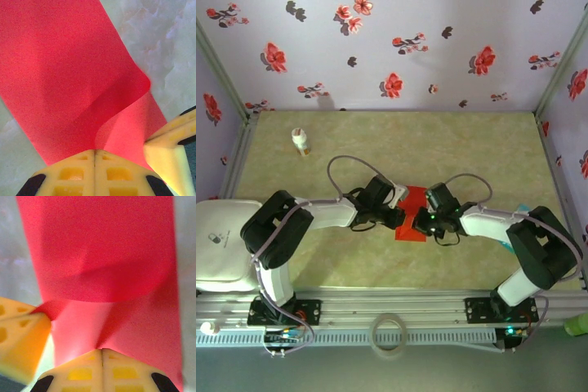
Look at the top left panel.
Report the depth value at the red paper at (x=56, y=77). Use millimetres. 106 mm
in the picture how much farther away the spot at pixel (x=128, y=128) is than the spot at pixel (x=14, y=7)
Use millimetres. 26 mm
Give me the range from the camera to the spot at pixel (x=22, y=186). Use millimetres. 90 mm
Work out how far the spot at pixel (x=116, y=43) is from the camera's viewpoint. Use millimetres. 130 mm
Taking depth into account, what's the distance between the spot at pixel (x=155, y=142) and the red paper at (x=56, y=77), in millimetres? 76 mm
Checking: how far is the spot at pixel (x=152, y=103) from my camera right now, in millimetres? 138 mm
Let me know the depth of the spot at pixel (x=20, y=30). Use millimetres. 99 mm
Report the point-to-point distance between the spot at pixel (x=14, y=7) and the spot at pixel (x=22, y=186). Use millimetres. 109 mm
